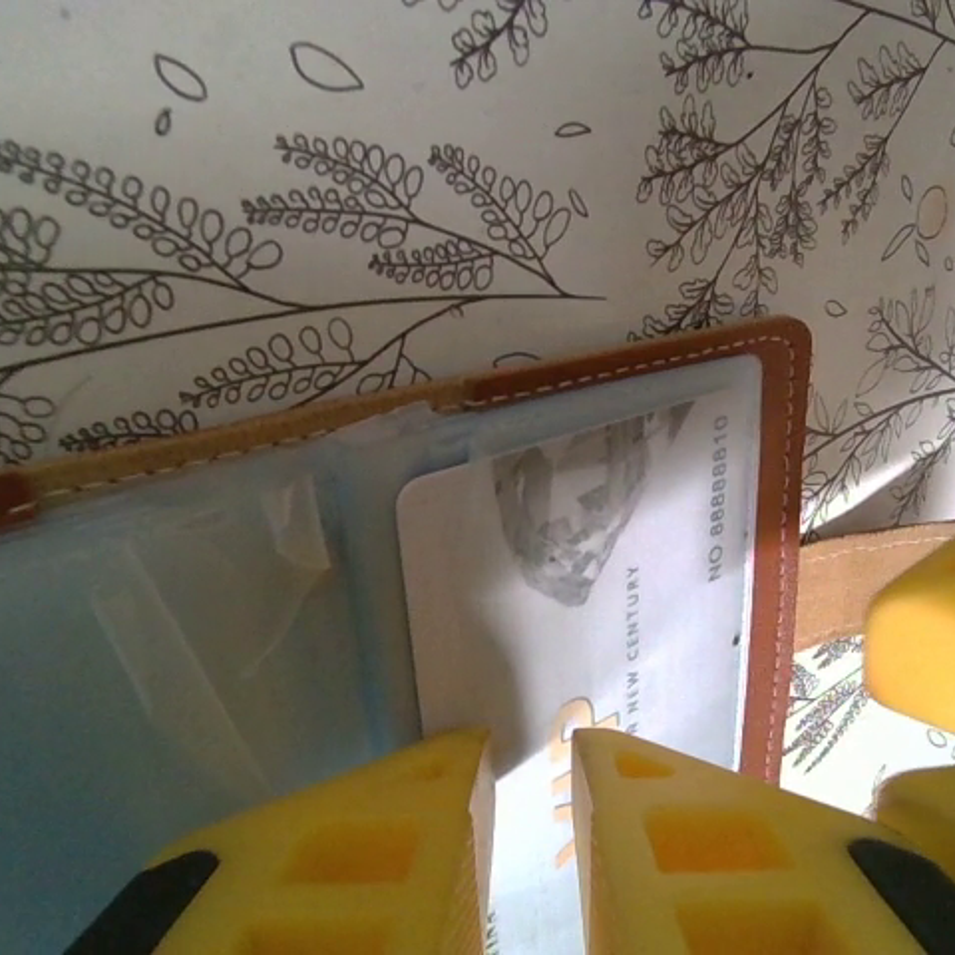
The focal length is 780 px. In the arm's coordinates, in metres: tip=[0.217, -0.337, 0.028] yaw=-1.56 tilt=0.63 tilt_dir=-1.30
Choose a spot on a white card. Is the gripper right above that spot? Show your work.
White card: pixel (579, 562)
Where the gripper would land: (514, 746)
Error right in the image ≈ 0.010 m
Error up in the image ≈ 0.023 m
Image right, in the arm's axes = (cos(yaw), sin(yaw)) = (cos(-1.56), sin(-1.56)) = (0.011, -1.000)
Image up, in the arm's axes = (-sin(yaw), cos(yaw)) = (1.000, 0.011)
Move = error right × image right + error up × image up = 0.010 × (0.011, -1.000) + 0.023 × (1.000, 0.011) = (0.023, -0.010) m
Goal = tip + move = (0.217, -0.337) + (0.023, -0.010) = (0.240, -0.347) m
Length of the move = √(0.023² + (-0.010)²) = 0.025 m
Lined up (within 0.02 m)? 0.025 ≥ 0.02, so no
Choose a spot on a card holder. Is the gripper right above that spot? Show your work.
Card holder: pixel (142, 641)
Where the gripper would land: (514, 746)
Error right in the image ≈ -0.039 m
Error up in the image ≈ 0.027 m
Image right, in the arm's axes = (cos(yaw), sin(yaw)) = (cos(-1.56), sin(-1.56)) = (0.011, -1.000)
Image up, in the arm's axes = (-sin(yaw), cos(yaw)) = (1.000, 0.011)
Move = error right × image right + error up × image up = -0.039 × (0.011, -1.000) + 0.027 × (1.000, 0.011) = (0.027, 0.039) m
Goal = tip + move = (0.217, -0.337) + (0.027, 0.039) = (0.244, -0.298) m
Length of the move = √(0.027² + 0.039²) = 0.047 m
Lined up (within 0.02 m)? 0.047 ≥ 0.02, so no
